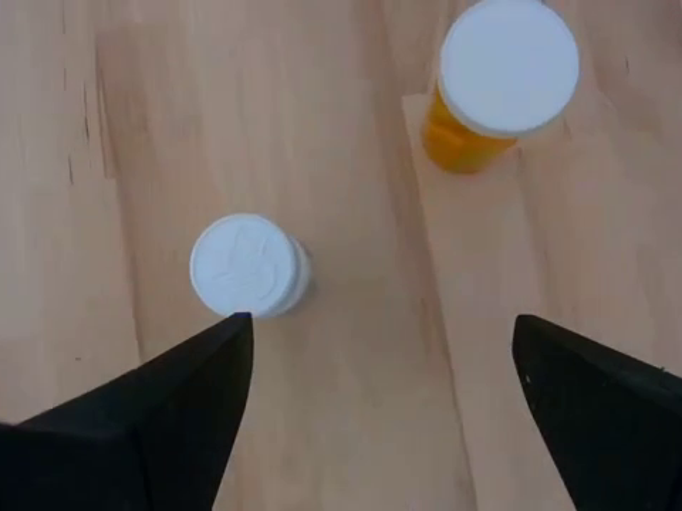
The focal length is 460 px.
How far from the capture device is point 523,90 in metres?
0.144

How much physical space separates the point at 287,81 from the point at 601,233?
0.166 meters

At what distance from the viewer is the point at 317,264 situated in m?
0.214

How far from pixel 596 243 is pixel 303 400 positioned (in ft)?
0.507

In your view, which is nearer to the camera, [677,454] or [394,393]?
[677,454]

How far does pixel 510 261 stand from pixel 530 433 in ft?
0.259

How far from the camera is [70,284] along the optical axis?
0.709 feet

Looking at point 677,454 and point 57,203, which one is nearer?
point 677,454

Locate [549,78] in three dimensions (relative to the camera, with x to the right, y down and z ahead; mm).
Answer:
(66, -56, 144)

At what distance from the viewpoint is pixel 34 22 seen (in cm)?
22.8

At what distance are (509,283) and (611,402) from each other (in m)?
0.143

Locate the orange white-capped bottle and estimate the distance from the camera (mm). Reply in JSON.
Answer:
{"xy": [499, 83], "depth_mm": 144}

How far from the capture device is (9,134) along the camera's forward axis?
0.732 ft

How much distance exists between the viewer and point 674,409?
6.3 cm

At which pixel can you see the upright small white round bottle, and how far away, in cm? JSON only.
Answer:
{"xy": [249, 267], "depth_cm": 14.6}

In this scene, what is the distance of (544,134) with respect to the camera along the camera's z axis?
21.7cm

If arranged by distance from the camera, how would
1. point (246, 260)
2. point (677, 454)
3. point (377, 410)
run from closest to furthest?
1. point (677, 454)
2. point (246, 260)
3. point (377, 410)

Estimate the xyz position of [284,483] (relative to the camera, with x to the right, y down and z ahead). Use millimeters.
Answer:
(-25, 103, 206)

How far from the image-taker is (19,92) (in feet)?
0.738
